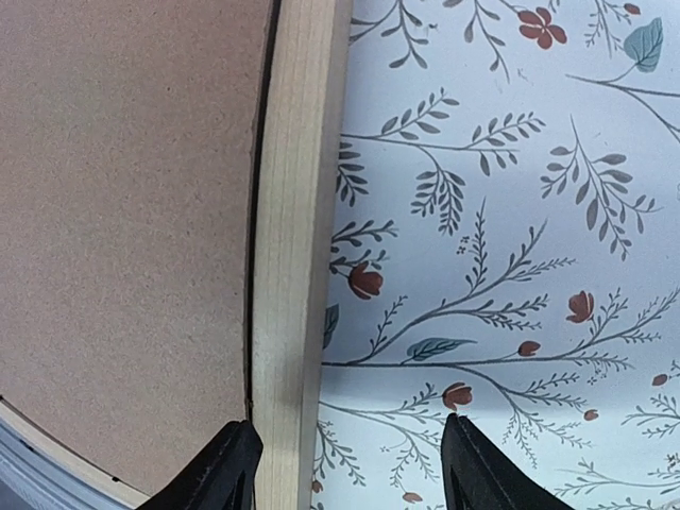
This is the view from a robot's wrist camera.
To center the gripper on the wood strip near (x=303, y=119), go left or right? Left.
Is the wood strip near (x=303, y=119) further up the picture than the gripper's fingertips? Yes.
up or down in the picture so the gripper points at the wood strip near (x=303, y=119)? Up.
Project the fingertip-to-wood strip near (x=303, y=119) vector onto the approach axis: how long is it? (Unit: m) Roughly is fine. 0.04m.
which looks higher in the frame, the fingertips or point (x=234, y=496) The fingertips.
